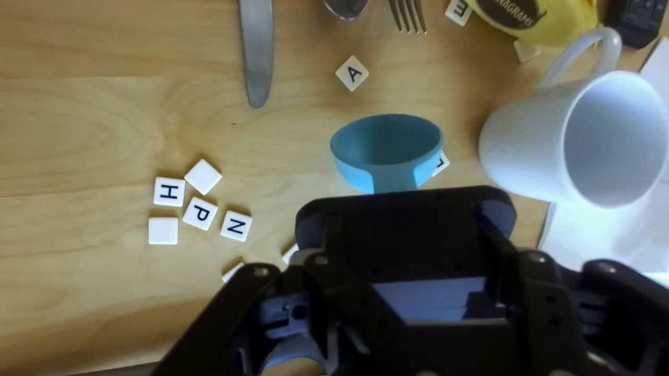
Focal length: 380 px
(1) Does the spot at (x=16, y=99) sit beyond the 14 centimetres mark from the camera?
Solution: yes
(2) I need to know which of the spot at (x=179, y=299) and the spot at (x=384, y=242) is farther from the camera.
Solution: the spot at (x=179, y=299)
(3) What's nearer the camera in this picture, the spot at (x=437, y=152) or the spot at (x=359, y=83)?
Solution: the spot at (x=437, y=152)
